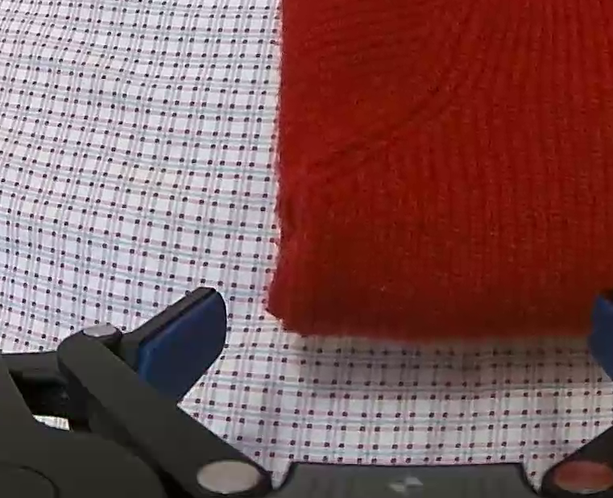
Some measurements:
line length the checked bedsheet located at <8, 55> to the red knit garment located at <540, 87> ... 26 centimeters
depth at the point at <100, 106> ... 26 centimeters
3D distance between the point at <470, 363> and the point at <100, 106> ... 20 centimeters
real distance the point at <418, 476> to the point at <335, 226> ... 12 centimeters
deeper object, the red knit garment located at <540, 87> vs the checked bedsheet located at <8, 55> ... the checked bedsheet
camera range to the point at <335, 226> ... 18 centimeters
